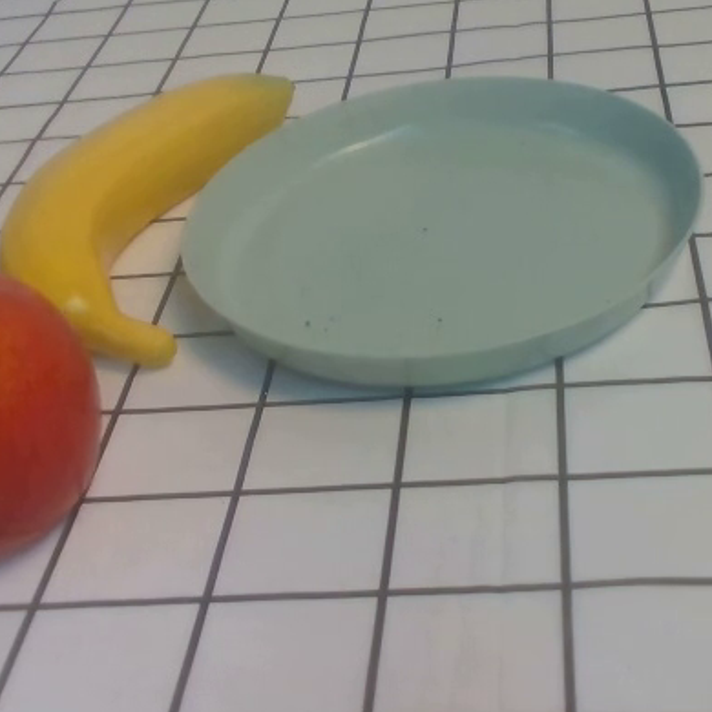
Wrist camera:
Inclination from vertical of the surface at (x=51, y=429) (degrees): 12
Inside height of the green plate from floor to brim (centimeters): 1.5
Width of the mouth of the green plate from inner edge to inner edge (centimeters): 17.6
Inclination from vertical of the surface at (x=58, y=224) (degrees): 72
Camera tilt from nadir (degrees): 53
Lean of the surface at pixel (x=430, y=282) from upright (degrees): 90
